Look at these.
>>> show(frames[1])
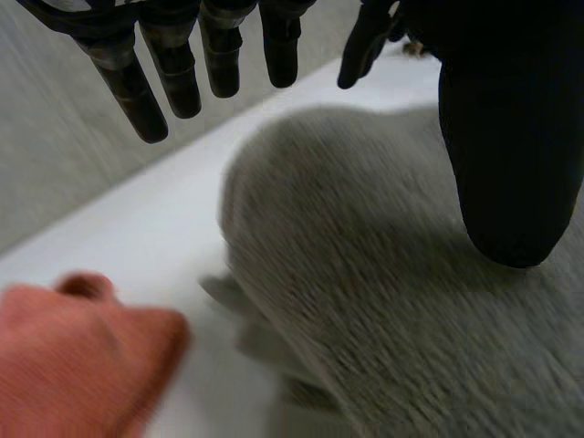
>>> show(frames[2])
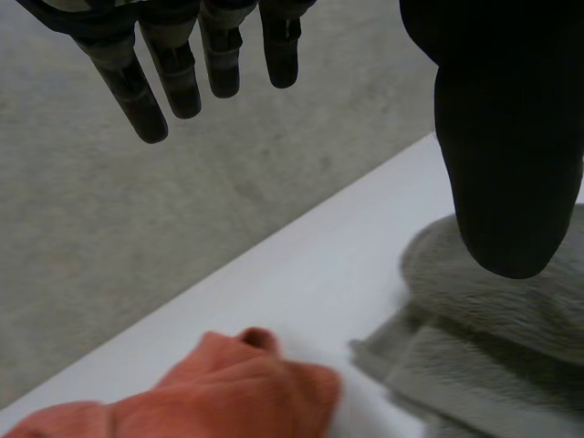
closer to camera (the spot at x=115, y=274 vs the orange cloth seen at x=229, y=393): The orange cloth seen at x=229, y=393
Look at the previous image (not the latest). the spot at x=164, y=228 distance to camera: 14 in
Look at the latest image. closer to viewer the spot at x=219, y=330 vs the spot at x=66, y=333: The spot at x=219, y=330
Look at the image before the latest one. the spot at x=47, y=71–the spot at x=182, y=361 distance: 20 in
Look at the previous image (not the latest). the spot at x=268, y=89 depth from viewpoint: 30 in
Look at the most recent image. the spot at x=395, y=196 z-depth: 24 in
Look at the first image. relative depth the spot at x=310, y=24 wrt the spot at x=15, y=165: 12 in
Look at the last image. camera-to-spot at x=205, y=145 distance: 26 in
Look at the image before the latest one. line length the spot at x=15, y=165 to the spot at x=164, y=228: 12 in
